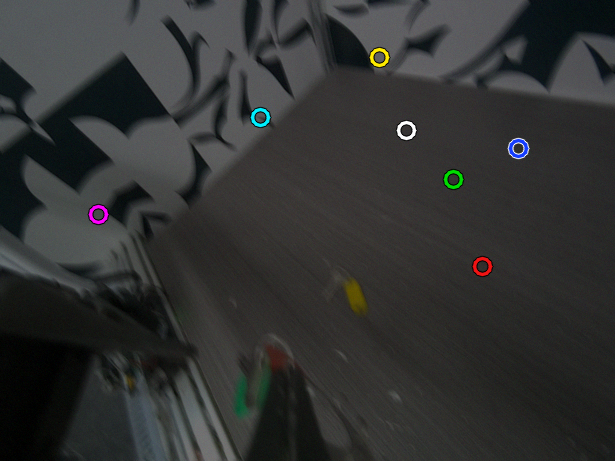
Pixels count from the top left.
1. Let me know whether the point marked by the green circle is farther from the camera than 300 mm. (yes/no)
Yes
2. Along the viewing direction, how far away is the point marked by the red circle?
It's roughly 361 mm from the lens.
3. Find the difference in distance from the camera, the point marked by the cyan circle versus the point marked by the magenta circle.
Roughly 178 mm farther from the camera.
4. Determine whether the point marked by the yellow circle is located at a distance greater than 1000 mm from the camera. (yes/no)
No
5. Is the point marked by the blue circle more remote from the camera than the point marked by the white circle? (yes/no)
No
